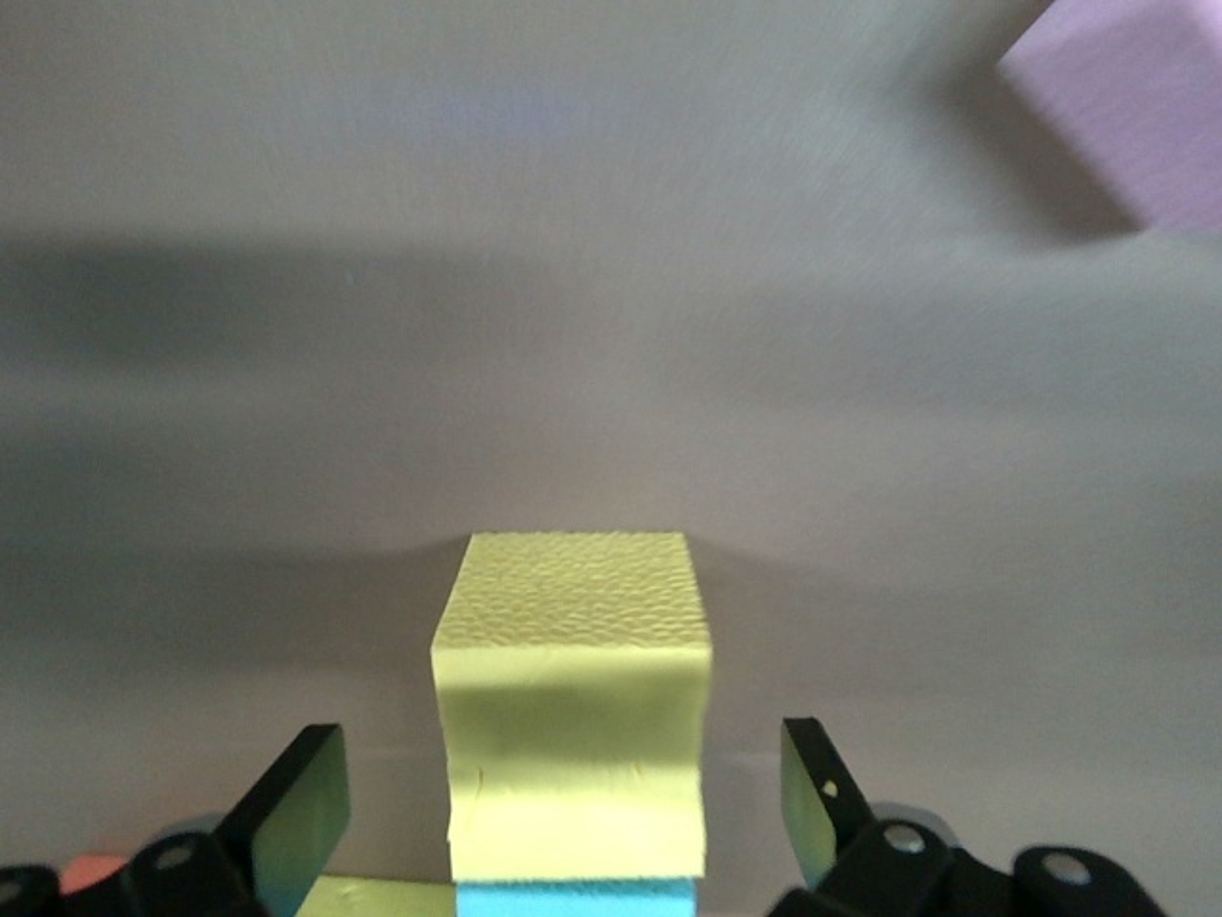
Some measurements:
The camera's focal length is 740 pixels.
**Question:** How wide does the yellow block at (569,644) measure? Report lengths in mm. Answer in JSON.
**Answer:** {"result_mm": 55}

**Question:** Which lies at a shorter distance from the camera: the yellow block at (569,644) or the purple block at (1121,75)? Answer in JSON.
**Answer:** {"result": "yellow block"}

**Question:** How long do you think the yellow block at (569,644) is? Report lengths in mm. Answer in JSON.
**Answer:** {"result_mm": 84}

